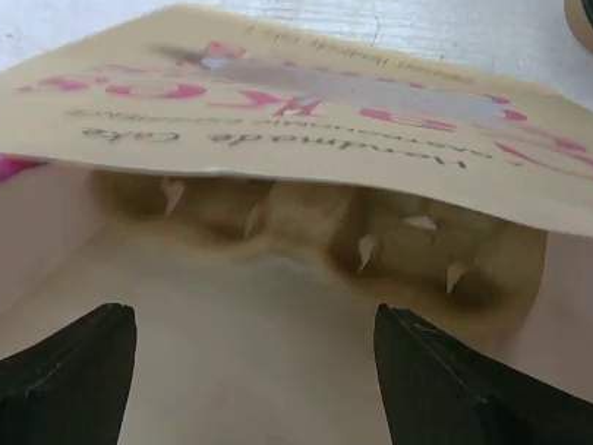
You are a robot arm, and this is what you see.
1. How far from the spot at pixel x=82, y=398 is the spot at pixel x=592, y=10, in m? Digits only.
0.236
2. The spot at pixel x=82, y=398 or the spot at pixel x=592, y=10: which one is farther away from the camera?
spot at pixel x=592, y=10
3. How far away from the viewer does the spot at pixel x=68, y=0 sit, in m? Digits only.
0.368
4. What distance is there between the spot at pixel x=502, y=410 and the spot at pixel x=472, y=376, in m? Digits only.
0.014
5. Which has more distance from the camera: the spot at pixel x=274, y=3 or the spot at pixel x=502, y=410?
spot at pixel x=274, y=3
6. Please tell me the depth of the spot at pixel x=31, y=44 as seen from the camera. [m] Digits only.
0.377
